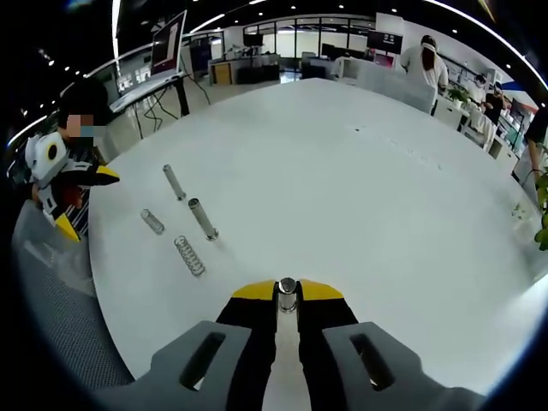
I want to know how far the point at [393, 111] is from the camera.
1: 53.3 centimetres
2: 105.1 centimetres
3: 27.1 centimetres

1

Which is closest to the camera between the point at [227, 148] and the point at [186, 172]?
1: the point at [227, 148]
2: the point at [186, 172]

2

Work out how far the point at [318, 176] is from the camera's viewpoint.
1: 26.5 centimetres
2: 15.5 centimetres

1

Estimate the distance from the camera to the point at [241, 242].
1: 10.3 centimetres
2: 19.4 centimetres

2

Distance from the point at [227, 148] to the point at [186, 172]?
1: 9.3 centimetres
2: 3.2 centimetres
3: 6.5 centimetres
4: 4.6 centimetres

1

How much distance separates the camera from the point at [327, 276]?
1: 62.8 centimetres
2: 16.5 centimetres
3: 32.2 centimetres
4: 8.5 centimetres

2

What's the z-distance of the point at [367, 140] from the camera?
1: 34.8 centimetres
2: 18.1 centimetres

1

